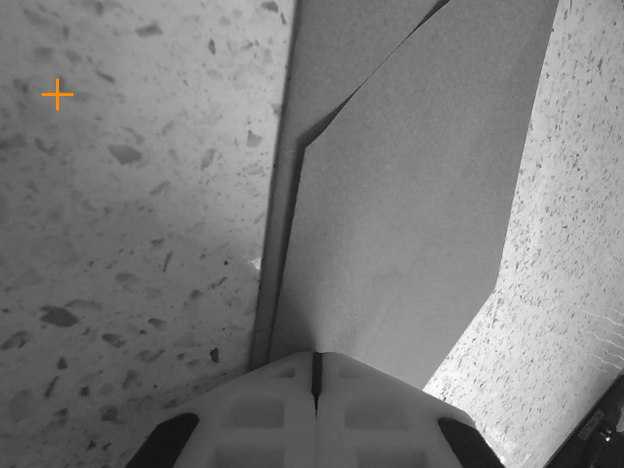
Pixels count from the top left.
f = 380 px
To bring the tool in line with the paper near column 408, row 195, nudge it right.
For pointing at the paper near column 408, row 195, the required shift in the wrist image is up.
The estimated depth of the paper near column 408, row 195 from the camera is 9.5 cm.
